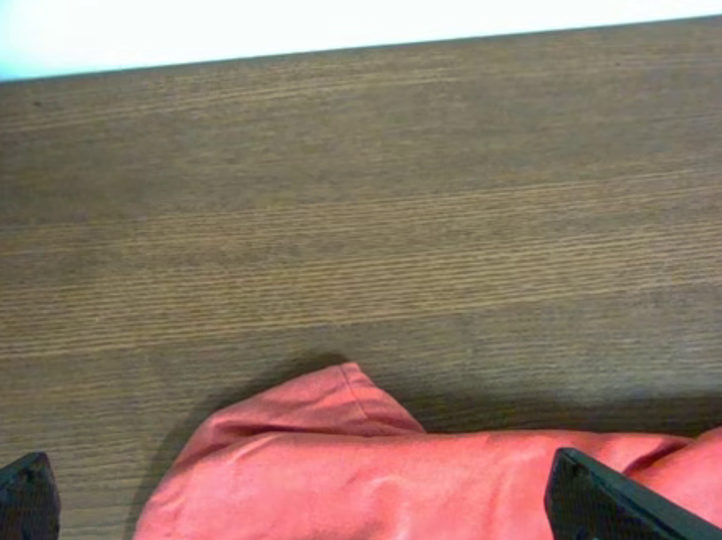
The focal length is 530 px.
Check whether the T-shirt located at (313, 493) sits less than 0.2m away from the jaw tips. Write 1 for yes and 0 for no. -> 1
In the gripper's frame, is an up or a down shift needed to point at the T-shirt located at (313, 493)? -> down
